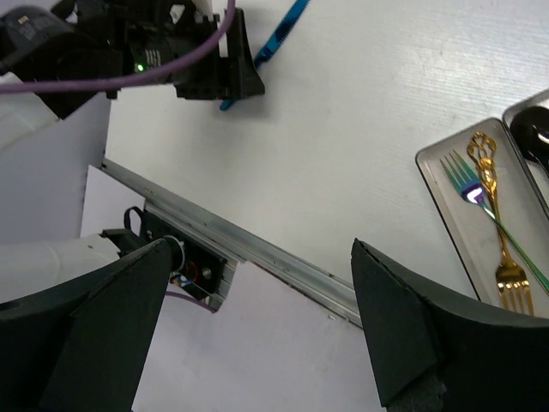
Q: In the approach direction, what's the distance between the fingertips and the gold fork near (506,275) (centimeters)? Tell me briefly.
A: Close to 9.0 cm.
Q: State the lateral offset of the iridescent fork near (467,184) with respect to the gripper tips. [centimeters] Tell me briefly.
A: Roughly 21.3 cm to the right.
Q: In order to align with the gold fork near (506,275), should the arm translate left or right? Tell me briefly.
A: Right, as far as I can tell.
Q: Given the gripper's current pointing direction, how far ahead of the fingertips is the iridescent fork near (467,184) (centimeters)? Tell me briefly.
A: 16.8 cm more.
